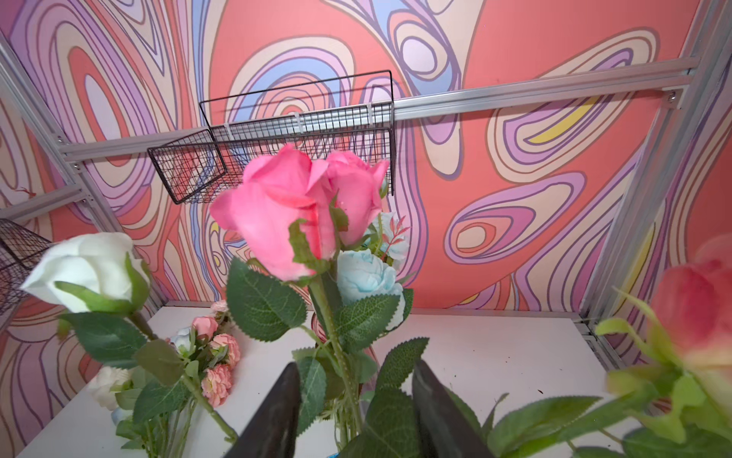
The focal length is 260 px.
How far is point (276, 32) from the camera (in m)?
0.457
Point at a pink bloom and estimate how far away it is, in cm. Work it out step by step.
Location: (283, 193)
Edges: (245, 168), (334, 251)
Span in pixels = √((334 − 245)² + (251 − 168)²) = 122 px
Real span ≈ 5.2 cm
Depth = focal length × real span / span in pixels = 260 × 5.2 / 122 = 11.1 cm
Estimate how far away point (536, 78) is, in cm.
41.3
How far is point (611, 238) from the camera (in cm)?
49.8
